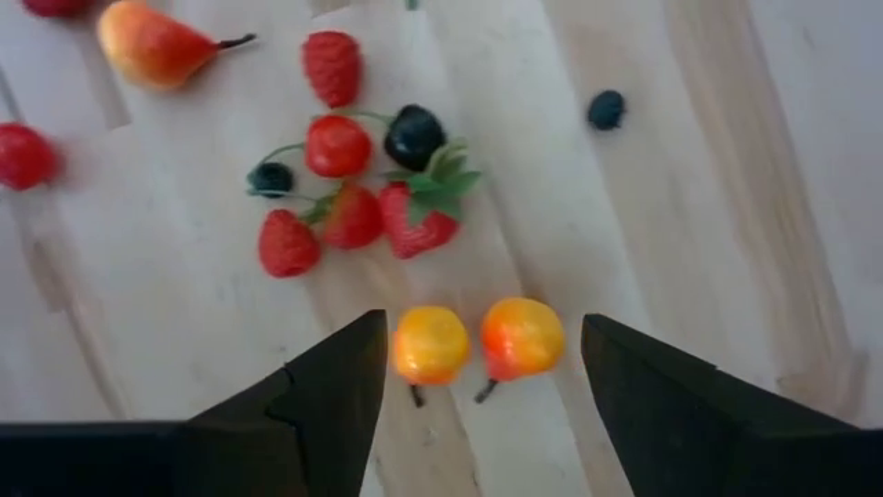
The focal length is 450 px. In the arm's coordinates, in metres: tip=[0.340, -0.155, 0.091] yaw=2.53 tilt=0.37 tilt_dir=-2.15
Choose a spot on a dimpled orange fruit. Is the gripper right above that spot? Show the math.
Dimpled orange fruit: pixel (431, 340)
Spot straight below the gripper: (472, 302)
Error right in the image ≈ -0.017 m
Error up in the image ≈ -0.013 m
Image right, in the arm's axes = (cos(yaw), sin(yaw)) = (cos(2.53), sin(2.53)) = (-0.819, 0.574)
Image up, in the arm's axes = (-sin(yaw), cos(yaw)) = (-0.574, -0.819)
Move = error right · image right + error up · image up = -0.017 · (-0.819, 0.574) + (-0.013) · (-0.574, -0.819) = (0.021, 0.001) m
Target = tip + move = (0.340, -0.155) + (0.021, 0.001) = (0.361, -0.154) m
Length of the move = √(0.021² + 0.001²) = 0.021 m
Lined up (within 0.02 m)? 0.021 ≥ 0.02, so no
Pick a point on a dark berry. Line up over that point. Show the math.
Dark berry: pixel (609, 104)
Spot straight below the gripper: (472, 302)
Error right in the image ≈ 0.052 m
Error up in the image ≈ 0.077 m
Image right, in the arm's axes = (cos(yaw), sin(yaw)) = (cos(2.53), sin(2.53)) = (-0.819, 0.574)
Image up, in the arm's axes = (-sin(yaw), cos(yaw)) = (-0.574, -0.819)
Move = error right · image right + error up · image up = 0.052 · (-0.819, 0.574) + 0.077 · (-0.574, -0.819) = (-0.087, -0.033) m
Target = tip + move = (0.340, -0.155) + (-0.087, -0.033) = (0.253, -0.188) m
Length of the move = √((-0.087)² + (-0.033)²) = 0.093 m
Lined up to begin with (within 0.02 m)? 0.093 ≥ 0.02, so no
